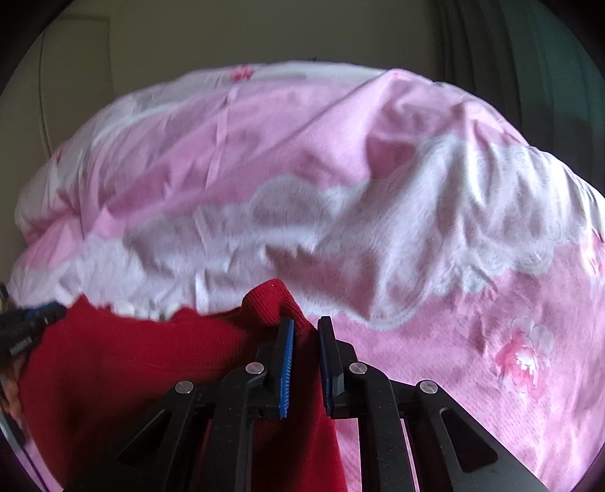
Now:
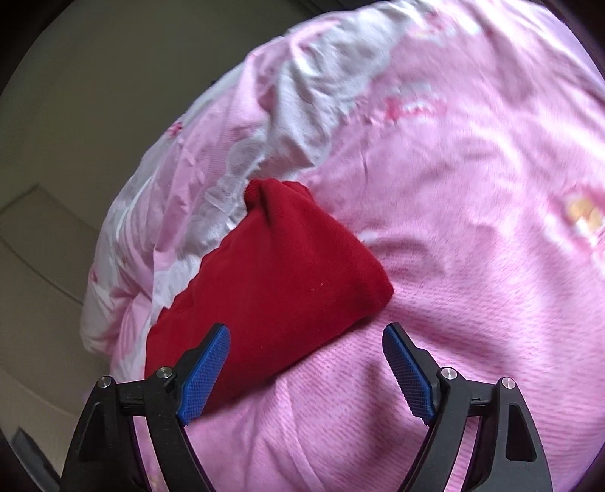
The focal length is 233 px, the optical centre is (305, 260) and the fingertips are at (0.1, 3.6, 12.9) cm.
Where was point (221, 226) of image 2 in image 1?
[189, 266]
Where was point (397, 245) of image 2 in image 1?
out of view
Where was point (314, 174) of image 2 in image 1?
[360, 336]
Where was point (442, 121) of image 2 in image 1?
[530, 409]
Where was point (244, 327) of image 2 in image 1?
out of view
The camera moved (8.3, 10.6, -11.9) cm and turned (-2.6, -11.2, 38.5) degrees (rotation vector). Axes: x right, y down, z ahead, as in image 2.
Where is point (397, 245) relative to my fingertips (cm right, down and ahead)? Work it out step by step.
Match in image 1: out of view, so can't triangulate
Depth ≈ 15.8 cm
Right of the camera ≈ 6.6 cm
Down from the camera ≈ -1.0 cm
From the fingertips = (right, down, depth) - fingertips = (6.6, -1.0, 15.8) - (0.1, 3.6, 12.9) = (6.5, -4.6, 2.9) cm
Between the fingers? no
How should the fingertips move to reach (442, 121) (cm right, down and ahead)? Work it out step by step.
Match in image 1: (530, 409)
Lens distortion: too large to triangulate
Depth ≈ 16.2 cm
Right of the camera ≈ 12.8 cm
Down from the camera ≈ -13.0 cm
From the fingertips = (right, down, depth) - fingertips = (12.8, -13.0, 16.2) - (0.1, 3.6, 12.9) = (12.7, -16.6, 3.3) cm
Between the fingers? no
